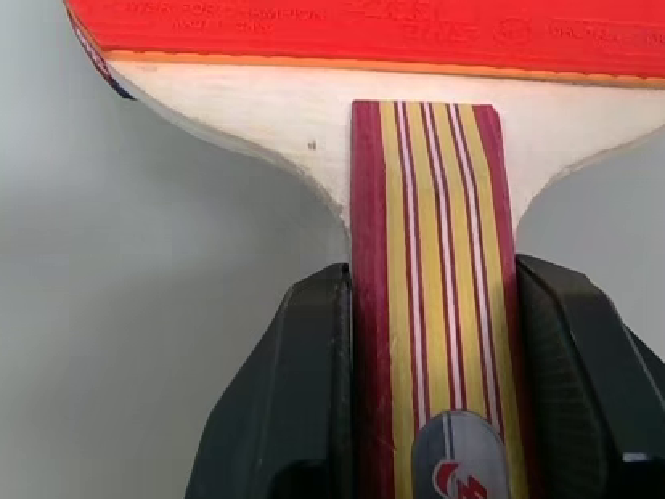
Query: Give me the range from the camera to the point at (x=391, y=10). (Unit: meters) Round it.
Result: roughly 0.11 m
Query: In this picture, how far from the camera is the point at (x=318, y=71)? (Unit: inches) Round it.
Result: roughly 4 in
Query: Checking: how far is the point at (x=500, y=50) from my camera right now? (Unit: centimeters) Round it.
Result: roughly 11 cm
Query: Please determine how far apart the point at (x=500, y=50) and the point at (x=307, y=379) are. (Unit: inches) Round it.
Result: roughly 3 in
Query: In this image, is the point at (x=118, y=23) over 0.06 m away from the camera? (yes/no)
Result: yes
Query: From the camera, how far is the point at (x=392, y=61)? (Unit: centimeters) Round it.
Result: roughly 11 cm
